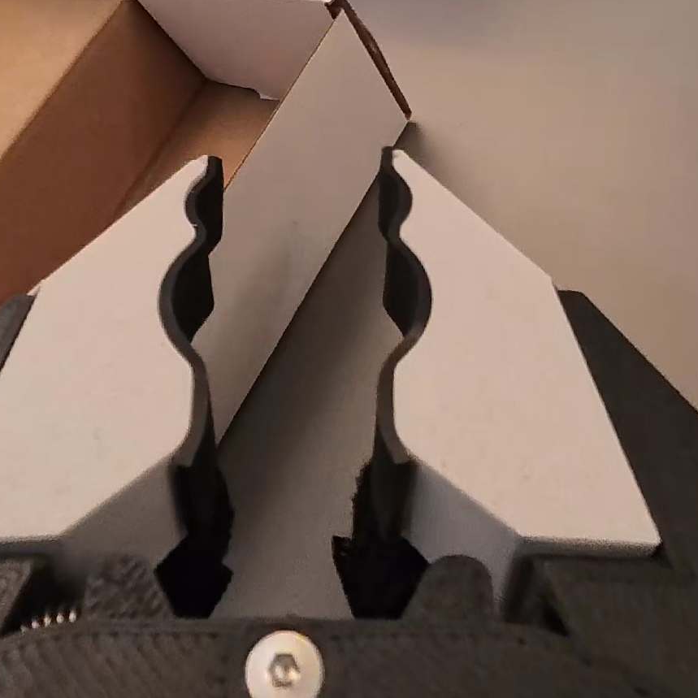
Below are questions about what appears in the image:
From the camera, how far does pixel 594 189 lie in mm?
171

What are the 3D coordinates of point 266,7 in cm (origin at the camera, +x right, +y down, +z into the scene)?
(-2.5, -10.4, 18.0)

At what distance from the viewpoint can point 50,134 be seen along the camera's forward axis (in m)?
0.22

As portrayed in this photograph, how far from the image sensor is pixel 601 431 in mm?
79

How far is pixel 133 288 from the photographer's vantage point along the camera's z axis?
0.09 metres

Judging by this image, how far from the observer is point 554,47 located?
0.19 meters

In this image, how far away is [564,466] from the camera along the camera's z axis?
7.5 centimetres

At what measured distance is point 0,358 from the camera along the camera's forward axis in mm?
82

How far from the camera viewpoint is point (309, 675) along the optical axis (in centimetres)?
5.8

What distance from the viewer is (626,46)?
18.0 centimetres
